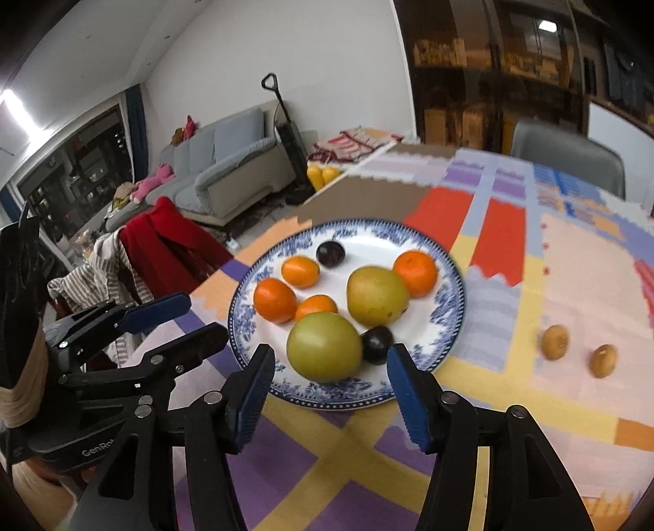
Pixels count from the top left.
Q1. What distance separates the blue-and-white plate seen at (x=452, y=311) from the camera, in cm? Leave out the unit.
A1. 18.3

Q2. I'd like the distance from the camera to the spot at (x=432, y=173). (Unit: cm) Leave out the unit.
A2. 39.5

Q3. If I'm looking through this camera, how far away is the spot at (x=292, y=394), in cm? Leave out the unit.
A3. 16.1

